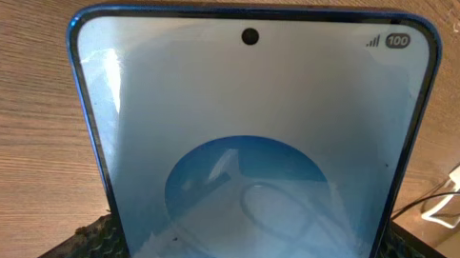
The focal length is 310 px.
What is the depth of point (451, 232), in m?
0.748
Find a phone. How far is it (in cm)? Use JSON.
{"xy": [255, 103], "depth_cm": 6.6}
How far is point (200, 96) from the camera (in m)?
0.066
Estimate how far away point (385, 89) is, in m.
0.064
